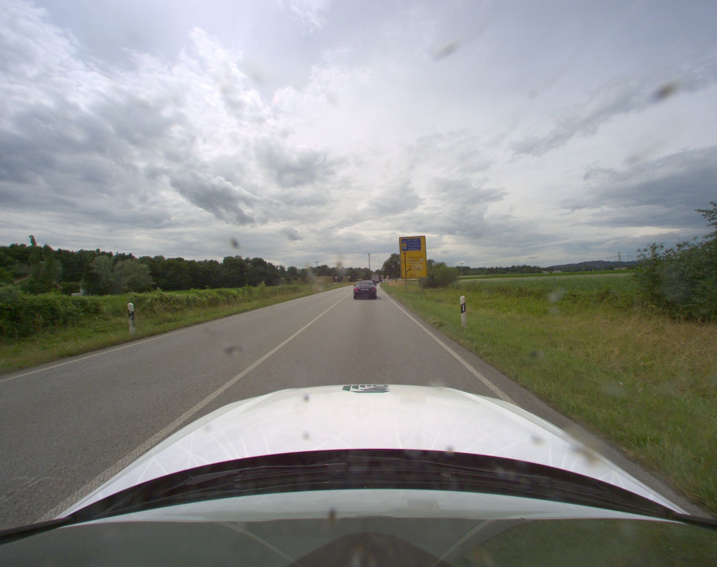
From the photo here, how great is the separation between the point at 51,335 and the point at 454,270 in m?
33.9

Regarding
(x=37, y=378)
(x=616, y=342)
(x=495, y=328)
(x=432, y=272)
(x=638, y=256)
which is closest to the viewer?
(x=37, y=378)

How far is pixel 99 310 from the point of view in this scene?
11898mm

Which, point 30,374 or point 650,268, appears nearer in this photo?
point 30,374

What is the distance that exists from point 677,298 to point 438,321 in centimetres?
766

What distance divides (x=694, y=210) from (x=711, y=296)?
2.35 meters

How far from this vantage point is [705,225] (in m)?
7.81

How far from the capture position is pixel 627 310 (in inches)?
412

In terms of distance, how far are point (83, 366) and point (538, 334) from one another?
1067 centimetres

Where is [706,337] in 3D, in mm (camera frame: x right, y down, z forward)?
(7478, 1150, 5996)

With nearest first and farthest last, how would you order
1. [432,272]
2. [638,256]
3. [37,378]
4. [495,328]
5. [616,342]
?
[37,378] < [616,342] < [495,328] < [638,256] < [432,272]

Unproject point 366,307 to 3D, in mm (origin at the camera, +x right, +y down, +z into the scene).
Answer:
(450, 1299, 15652)

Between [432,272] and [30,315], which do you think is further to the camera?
[432,272]

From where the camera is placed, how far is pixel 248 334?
827 cm

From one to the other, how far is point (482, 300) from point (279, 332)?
14.8 meters

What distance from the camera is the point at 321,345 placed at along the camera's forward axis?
688 cm

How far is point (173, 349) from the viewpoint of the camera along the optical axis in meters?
6.66

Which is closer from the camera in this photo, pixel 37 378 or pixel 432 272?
pixel 37 378

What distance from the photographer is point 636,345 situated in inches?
242

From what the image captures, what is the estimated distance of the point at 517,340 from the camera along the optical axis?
691 cm

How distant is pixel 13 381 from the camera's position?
184 inches

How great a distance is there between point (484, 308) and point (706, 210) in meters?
8.71

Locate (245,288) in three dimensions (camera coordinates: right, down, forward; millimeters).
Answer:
(-11192, 421, 28197)
